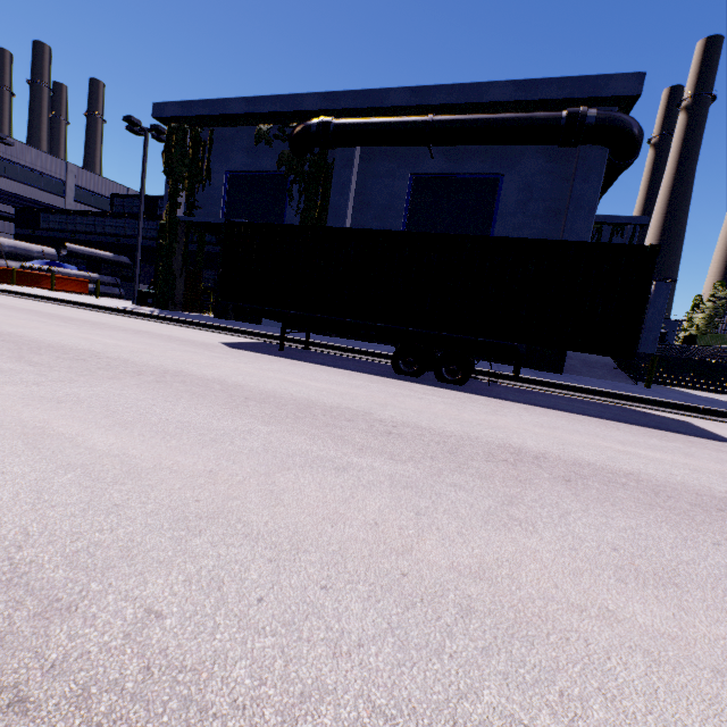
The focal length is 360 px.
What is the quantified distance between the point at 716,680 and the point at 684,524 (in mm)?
1787

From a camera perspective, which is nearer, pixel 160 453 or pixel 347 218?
pixel 160 453

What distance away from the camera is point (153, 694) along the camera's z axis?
3.60ft

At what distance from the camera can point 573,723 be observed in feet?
3.91

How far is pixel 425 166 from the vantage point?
52.3 ft

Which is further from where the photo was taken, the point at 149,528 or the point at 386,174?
the point at 386,174

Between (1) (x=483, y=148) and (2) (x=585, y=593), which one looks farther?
(1) (x=483, y=148)

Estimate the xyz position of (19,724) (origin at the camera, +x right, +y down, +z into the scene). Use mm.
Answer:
(-925, 971, 979)

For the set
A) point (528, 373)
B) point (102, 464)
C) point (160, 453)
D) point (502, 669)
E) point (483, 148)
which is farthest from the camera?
point (483, 148)

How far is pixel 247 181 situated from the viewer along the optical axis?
62.2 ft

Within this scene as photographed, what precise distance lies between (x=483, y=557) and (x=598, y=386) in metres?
11.2

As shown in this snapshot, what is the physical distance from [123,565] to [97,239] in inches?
1696

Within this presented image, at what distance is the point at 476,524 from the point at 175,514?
183 centimetres

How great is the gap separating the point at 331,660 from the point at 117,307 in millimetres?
18612

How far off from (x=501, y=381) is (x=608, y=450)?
593cm

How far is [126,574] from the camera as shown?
1544 millimetres

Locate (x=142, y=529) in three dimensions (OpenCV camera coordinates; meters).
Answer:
(-1.12, 0.84, 1.84)

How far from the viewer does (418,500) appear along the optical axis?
2594mm

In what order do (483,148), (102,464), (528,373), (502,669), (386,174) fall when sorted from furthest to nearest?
(386,174), (483,148), (528,373), (102,464), (502,669)

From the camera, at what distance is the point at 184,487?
2.31 meters

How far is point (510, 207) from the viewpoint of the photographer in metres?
15.0

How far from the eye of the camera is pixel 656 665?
4.82 feet

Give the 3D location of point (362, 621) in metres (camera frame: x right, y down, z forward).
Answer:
(0.00, 1.05, 1.47)
